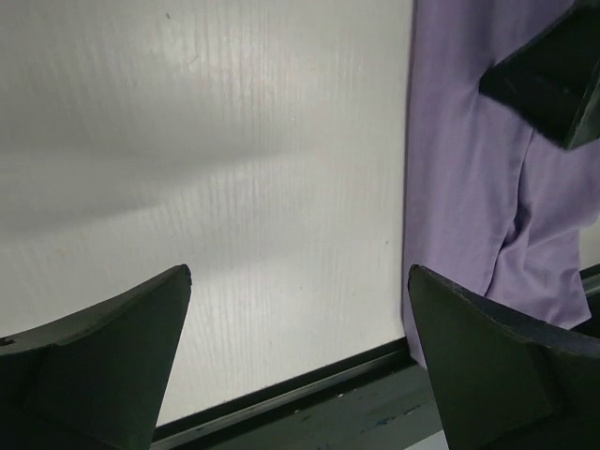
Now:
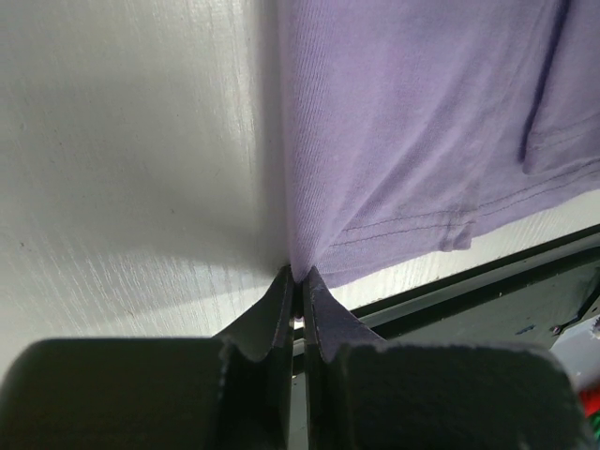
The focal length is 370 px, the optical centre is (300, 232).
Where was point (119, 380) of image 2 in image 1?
on the gripper
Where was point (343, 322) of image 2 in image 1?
on the gripper
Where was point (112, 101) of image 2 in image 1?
[290, 242]
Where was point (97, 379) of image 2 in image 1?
on the gripper
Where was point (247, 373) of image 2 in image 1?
on the gripper
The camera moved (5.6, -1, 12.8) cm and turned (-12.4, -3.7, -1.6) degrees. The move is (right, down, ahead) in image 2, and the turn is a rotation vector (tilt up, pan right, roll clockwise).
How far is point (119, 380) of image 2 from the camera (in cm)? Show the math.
Same point in image 1: it moves with the camera, so can't triangulate
Depth ≈ 3.2 cm
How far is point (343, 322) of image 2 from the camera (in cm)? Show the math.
Same point in image 1: it moves with the camera, so can't triangulate
Depth ≈ 8.7 cm
